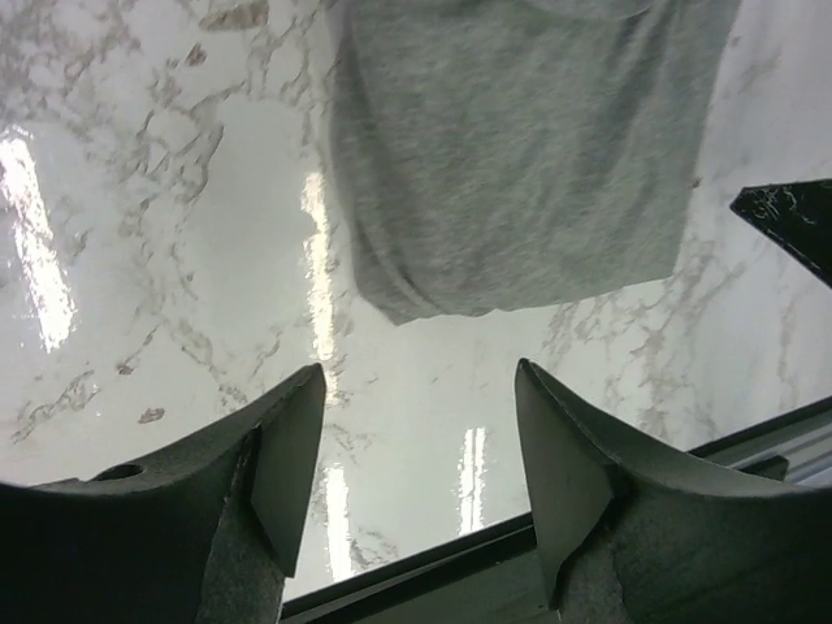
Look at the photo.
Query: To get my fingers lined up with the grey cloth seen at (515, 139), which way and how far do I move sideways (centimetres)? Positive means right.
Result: 4.3
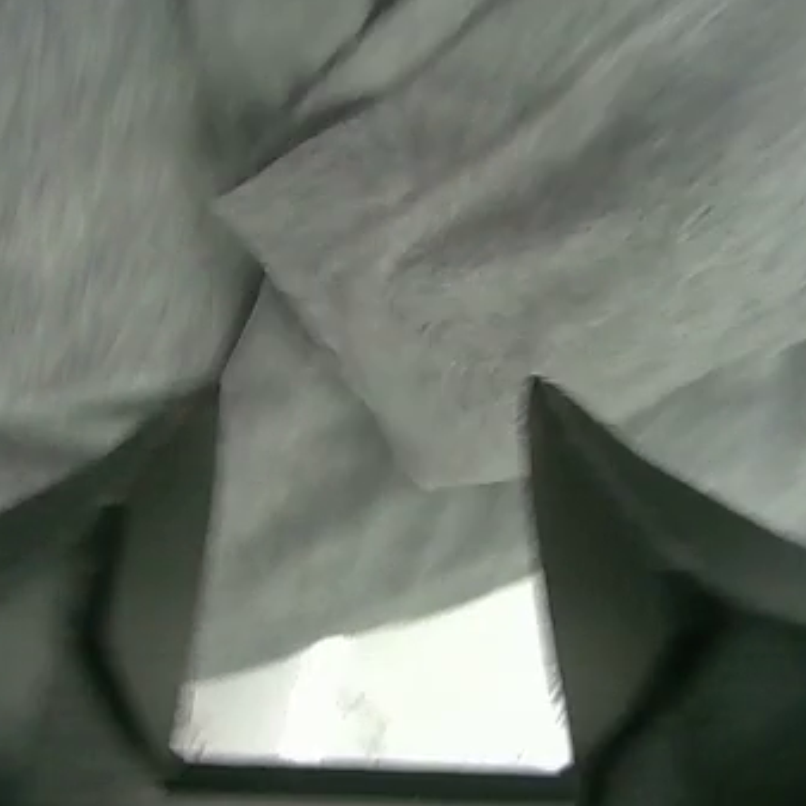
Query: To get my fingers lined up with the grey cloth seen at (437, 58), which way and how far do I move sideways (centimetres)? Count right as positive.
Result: 1.6
